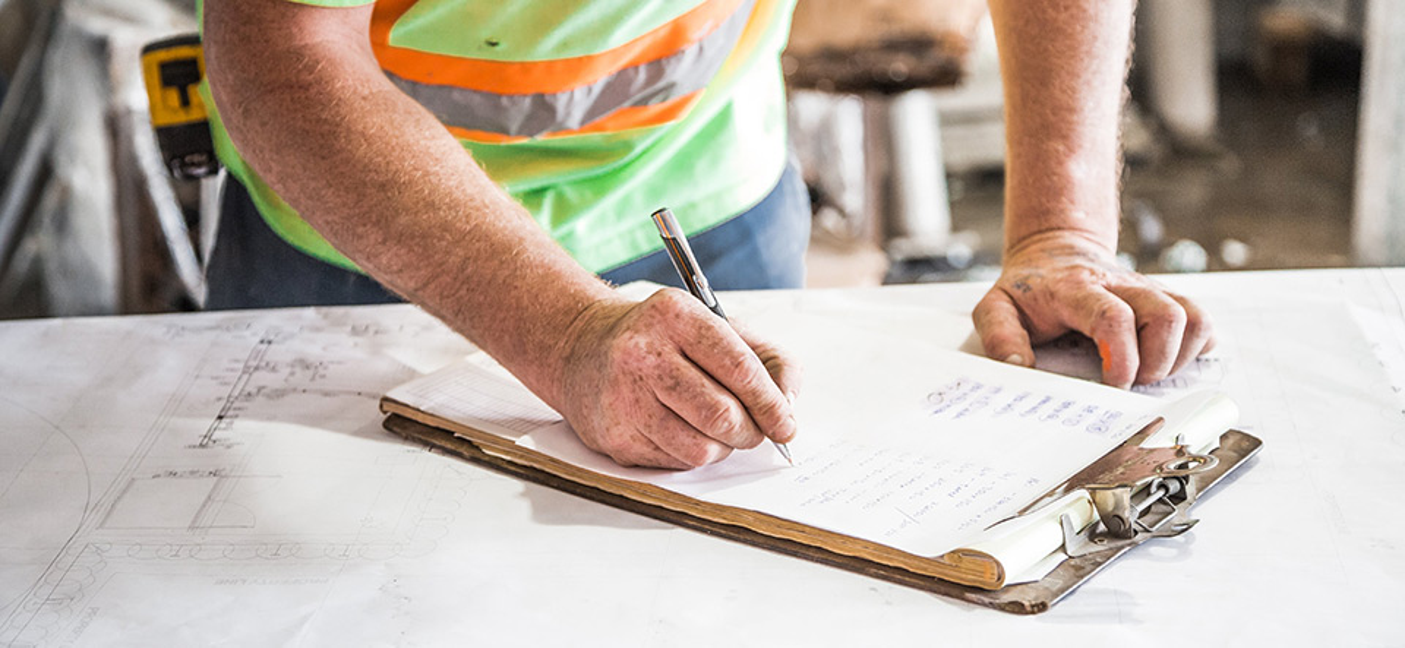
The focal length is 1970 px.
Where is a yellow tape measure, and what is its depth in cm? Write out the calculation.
Location: (179, 104)
Opposite edges: (167, 38), (192, 177)
Apparent span = √((192 − 167)² + (177 − 38)²) = 141 px
Real span ≈ 8.0 cm
Depth = focal length × real span ÷ apparent span = 1970 × 8.0 ÷ 141 = 111.8 cm
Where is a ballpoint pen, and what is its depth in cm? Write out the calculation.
Location: (694, 275)
Opposite edges: (659, 211), (793, 462)
Apparent span = √((793 − 659)² + (462 − 211)²) = 285 px
Real span ≈ 12.8 cm
Depth = focal length × real span ÷ apparent span = 1970 × 12.8 ÷ 285 = 88.5 cm
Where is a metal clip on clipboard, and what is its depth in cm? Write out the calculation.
Location: (1133, 495)
Opposite edges: (1019, 514), (1214, 455)
Apparent span = √((1214 − 1019)² + (514 − 455)²) = 204 px
Real span ≈ 8.1 cm
Depth = focal length × real span ÷ apparent span = 1970 × 8.1 ÷ 204 = 78.2 cm
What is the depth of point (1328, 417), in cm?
87.1
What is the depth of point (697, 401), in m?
0.808
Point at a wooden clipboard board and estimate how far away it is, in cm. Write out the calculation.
Location: (868, 568)
Opposite edges: (385, 422), (1249, 458)
Apparent span = √((1249 − 385)² + (458 − 422)²) = 865 px
Real span ≈ 34.2 cm
Depth = focal length × real span ÷ apparent span = 1970 × 34.2 ÷ 865 = 77.9 cm
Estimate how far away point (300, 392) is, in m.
0.958
